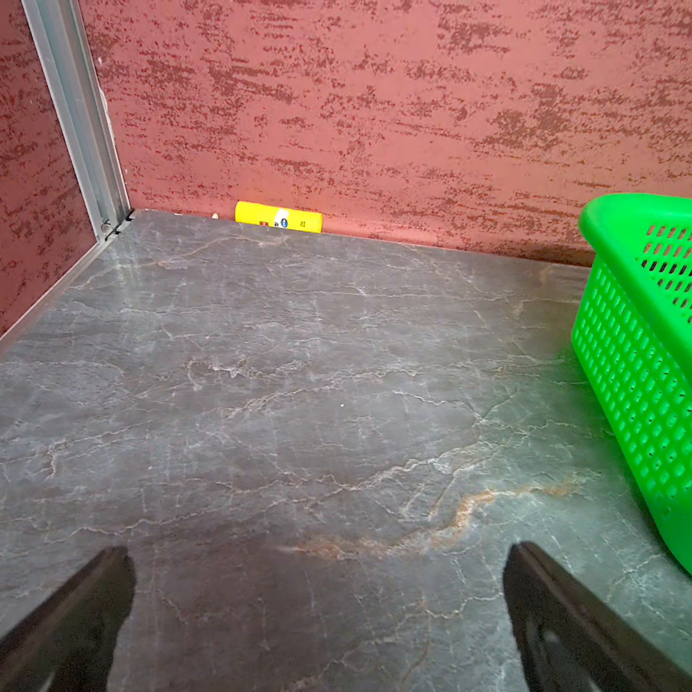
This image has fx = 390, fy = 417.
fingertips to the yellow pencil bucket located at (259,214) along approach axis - 15.1 inches
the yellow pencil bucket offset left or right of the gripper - left by 2.6 inches
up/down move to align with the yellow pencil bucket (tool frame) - up by 0.5 inches
